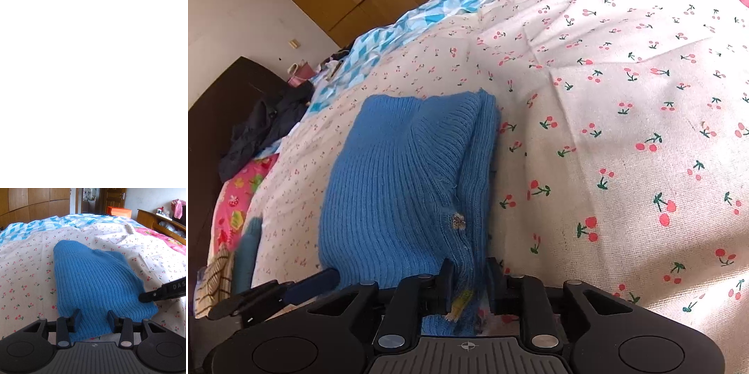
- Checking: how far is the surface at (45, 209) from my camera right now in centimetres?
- Roughly 160.7cm.
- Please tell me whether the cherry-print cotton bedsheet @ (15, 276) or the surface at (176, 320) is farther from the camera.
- The cherry-print cotton bedsheet @ (15, 276) is further.
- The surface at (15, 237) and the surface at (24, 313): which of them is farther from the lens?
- It's the surface at (15, 237).
